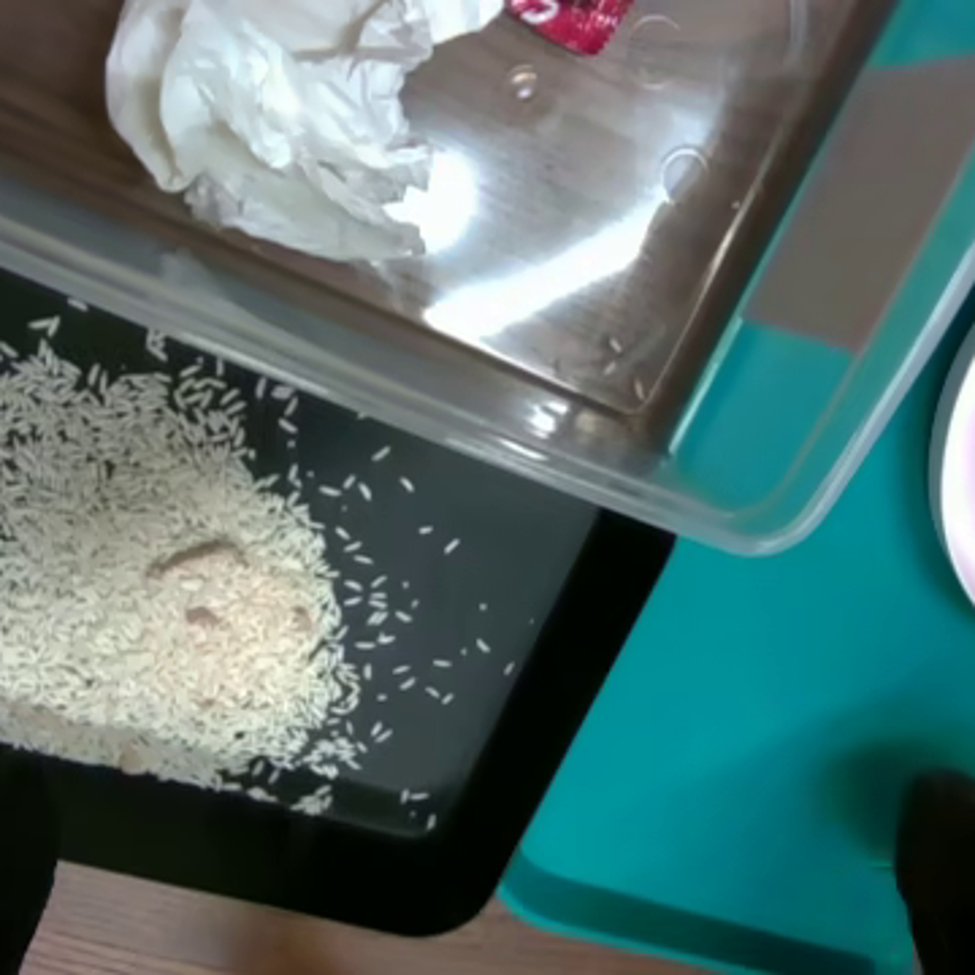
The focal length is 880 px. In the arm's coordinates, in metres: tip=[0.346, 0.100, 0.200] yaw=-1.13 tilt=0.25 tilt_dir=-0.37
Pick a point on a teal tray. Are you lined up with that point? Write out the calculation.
Teal tray: at (819, 678)
Spot straight below the gripper: (367, 420)
Offset right in the image ≈ 0.177 m
Offset up in the image ≈ -0.111 m
Image right, in the arm's axes = (cos(yaw), sin(yaw)) = (cos(-1.13), sin(-1.13)) = (0.427, -0.904)
Image up, in the arm's axes = (-sin(yaw), cos(yaw)) = (0.904, 0.427)
Move = offset right * image right + offset up * image up = 0.177 * (0.427, -0.904) + (-0.111) * (0.904, 0.427) = (-0.025, -0.207) m
New position = tip + move = (0.346, 0.100) + (-0.025, -0.207) = (0.321, -0.107) m
Distance to move = sqrt((-0.025)^2 + (-0.207)^2) = 0.209 m
Lined up (within 0.02 m)? 0.209 >= 0.02, so no
